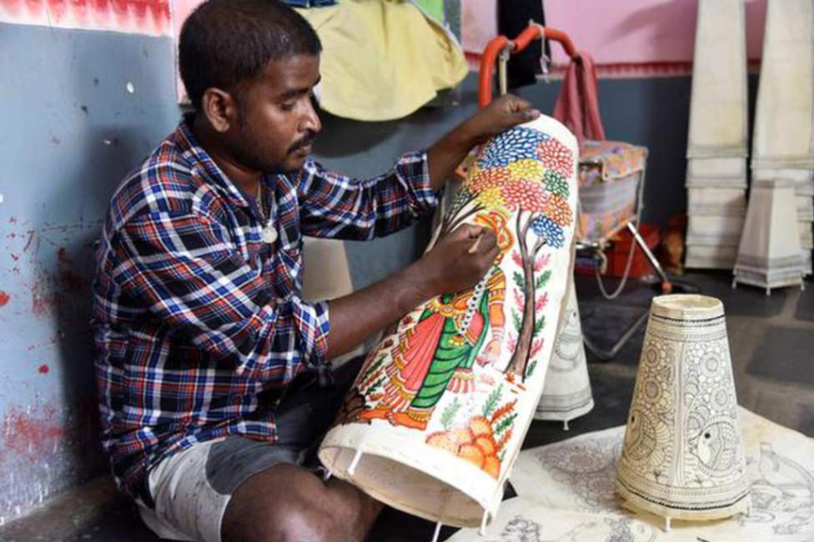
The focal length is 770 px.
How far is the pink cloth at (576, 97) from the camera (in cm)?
262.5
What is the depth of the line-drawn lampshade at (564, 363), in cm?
176.4
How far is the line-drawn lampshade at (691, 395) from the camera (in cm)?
127.2
